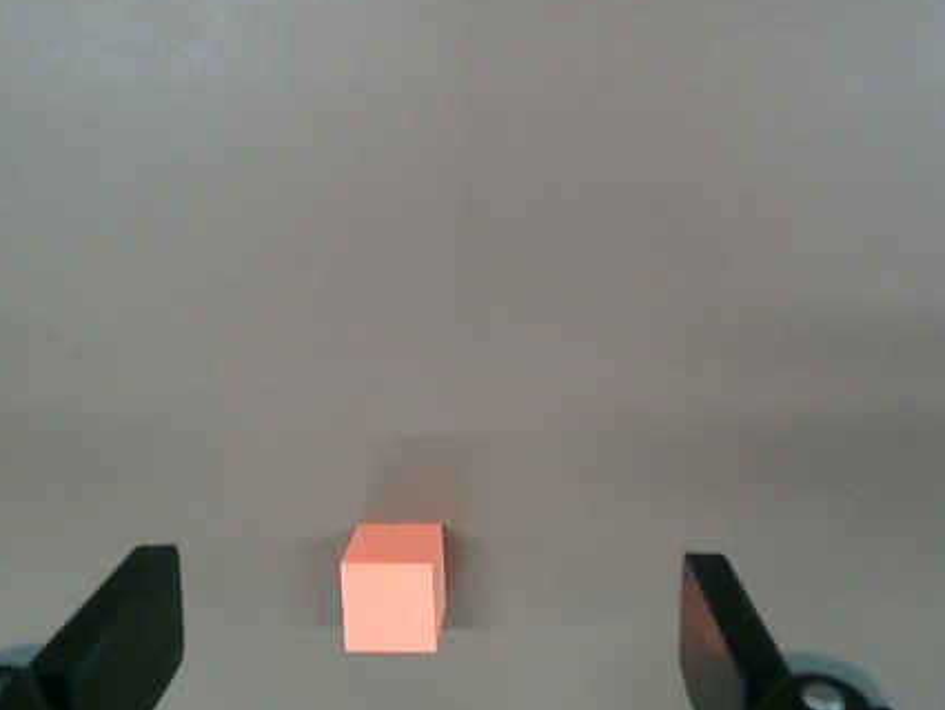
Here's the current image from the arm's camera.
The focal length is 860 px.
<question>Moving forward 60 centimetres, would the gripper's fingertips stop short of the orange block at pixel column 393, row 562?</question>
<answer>no</answer>
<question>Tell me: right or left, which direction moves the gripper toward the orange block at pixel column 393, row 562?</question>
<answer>left</answer>
